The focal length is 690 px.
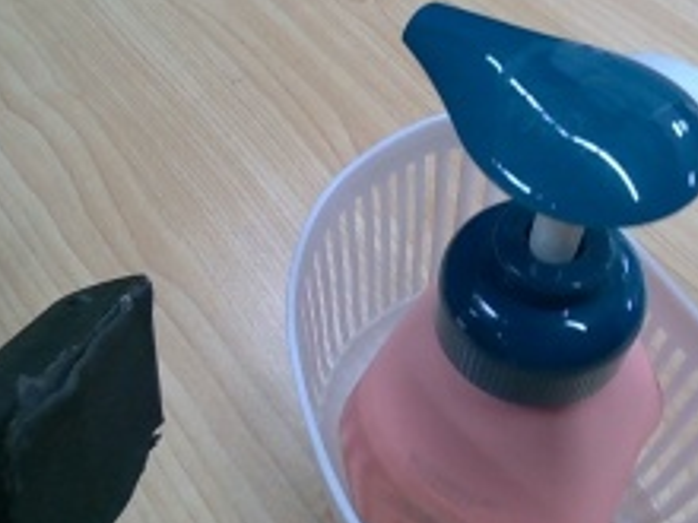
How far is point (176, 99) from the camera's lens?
1.145 feet

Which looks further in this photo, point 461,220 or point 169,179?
point 169,179

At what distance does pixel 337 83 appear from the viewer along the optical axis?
13.72 inches

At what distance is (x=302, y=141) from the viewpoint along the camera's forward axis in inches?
12.87

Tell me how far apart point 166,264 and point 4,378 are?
226 millimetres

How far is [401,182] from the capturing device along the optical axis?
0.670ft

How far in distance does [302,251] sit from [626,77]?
0.309 ft

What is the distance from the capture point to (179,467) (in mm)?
242

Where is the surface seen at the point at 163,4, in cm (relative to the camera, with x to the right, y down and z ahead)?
(-10.4, -14.5, 39.4)

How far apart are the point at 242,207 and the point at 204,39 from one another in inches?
4.78

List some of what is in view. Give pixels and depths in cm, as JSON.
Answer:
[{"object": "white slatted basket", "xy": [375, 255], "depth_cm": 21.3}]

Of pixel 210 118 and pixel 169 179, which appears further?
pixel 210 118

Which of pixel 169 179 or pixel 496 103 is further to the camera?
pixel 169 179

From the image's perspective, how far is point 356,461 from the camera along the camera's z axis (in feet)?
0.545

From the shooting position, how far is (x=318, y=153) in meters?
0.322

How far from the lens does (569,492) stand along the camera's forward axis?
0.139 metres

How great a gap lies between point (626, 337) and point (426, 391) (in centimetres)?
4.1

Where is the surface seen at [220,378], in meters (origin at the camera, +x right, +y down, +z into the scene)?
(-0.048, 0.044, 0.260)
